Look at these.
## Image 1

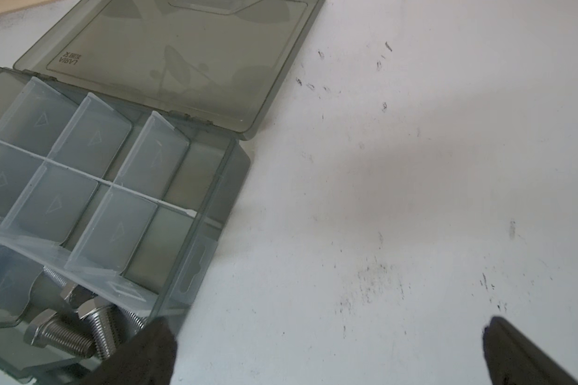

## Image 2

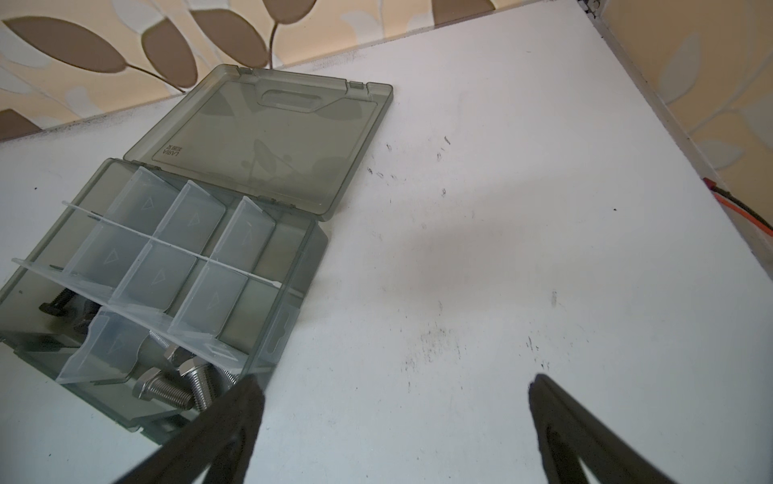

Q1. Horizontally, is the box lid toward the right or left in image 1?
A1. Left

